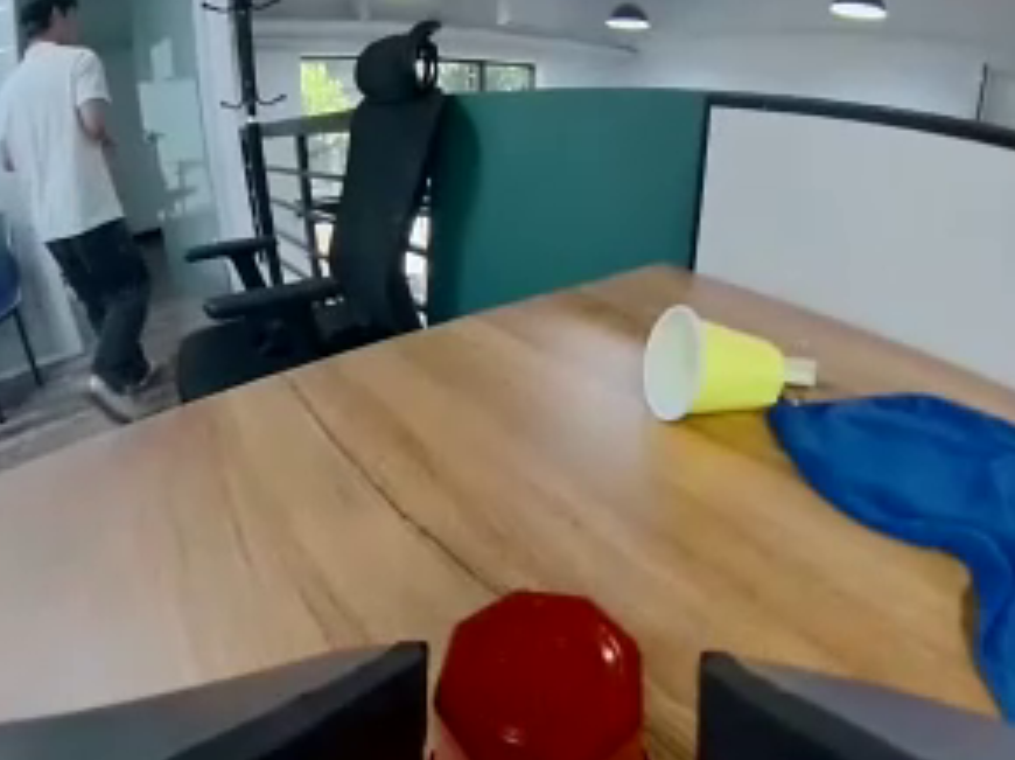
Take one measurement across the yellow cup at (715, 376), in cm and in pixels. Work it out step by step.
Physical size ≈ 5.6 cm
Edges: (715, 323), (715, 415)
Size in pixels = 415 - 323 = 92 px
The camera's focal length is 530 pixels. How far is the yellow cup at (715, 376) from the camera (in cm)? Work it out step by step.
Distance from the camera = focal length × physical size / size in pixels = 530 × 5.6 / 92 = 32.3 cm
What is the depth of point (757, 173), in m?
0.535
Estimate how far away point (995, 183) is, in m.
0.364
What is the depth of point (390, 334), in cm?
116.2
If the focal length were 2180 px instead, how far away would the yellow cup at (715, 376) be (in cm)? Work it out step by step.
Distance from the camera = focal length × physical size / size in pixels = 2180 × 5.6 / 92 = 132.7 cm
